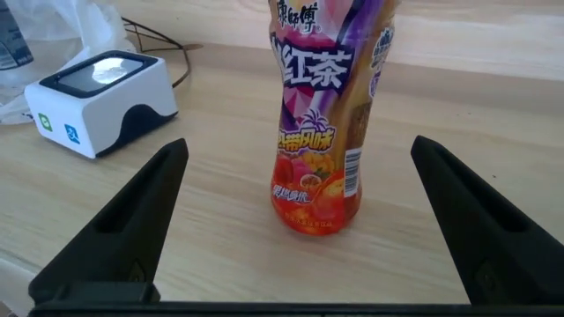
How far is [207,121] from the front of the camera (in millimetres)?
338

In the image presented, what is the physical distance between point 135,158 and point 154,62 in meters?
0.11

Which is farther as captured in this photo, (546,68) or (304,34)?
(546,68)

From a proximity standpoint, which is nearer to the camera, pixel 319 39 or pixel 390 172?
pixel 319 39

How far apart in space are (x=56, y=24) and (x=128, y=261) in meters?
0.60

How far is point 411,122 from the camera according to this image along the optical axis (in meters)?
0.33

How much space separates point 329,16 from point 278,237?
0.15m

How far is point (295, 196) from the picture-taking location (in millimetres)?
187

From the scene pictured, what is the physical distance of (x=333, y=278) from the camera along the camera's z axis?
0.596 feet

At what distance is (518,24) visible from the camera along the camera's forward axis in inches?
15.90

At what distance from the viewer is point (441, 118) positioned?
0.33 meters

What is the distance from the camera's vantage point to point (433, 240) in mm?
202

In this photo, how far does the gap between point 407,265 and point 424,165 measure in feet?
0.34

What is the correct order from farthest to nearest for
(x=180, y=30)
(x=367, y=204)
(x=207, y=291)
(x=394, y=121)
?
(x=180, y=30)
(x=394, y=121)
(x=367, y=204)
(x=207, y=291)

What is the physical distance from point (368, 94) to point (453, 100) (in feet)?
0.93

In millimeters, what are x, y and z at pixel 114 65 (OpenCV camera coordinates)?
(-183, -100, 314)

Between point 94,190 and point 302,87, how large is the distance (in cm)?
21.3

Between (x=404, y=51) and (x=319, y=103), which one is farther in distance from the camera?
(x=404, y=51)

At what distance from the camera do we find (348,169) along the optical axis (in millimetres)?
174

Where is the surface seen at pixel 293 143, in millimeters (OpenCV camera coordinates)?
(7, -8, 165)

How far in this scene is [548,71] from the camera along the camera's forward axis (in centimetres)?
42.0

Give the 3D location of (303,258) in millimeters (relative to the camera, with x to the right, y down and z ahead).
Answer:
(14, 67, 193)

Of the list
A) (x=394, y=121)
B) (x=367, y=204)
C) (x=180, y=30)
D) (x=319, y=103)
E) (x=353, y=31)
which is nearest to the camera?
(x=353, y=31)
